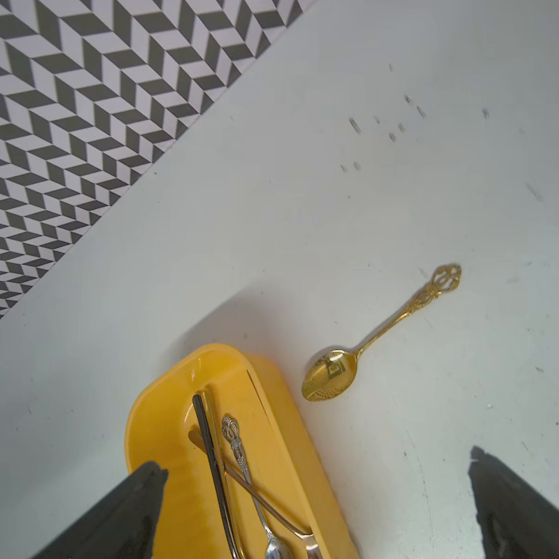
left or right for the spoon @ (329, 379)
Right, I think.
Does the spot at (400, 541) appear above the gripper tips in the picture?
No.
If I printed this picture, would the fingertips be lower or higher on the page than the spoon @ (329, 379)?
The fingertips are lower in the picture.
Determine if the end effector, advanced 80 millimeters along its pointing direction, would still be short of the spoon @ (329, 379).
Yes.
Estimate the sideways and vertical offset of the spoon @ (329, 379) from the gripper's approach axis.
Shift 29 millimeters to the right and 101 millimeters down.
